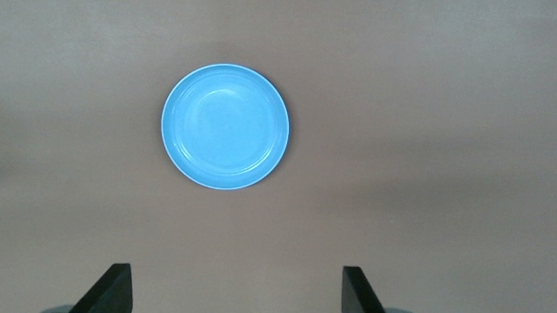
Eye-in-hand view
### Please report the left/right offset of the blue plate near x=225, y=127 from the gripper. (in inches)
1.8 in to the left

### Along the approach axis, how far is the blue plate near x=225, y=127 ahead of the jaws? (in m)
0.422 m

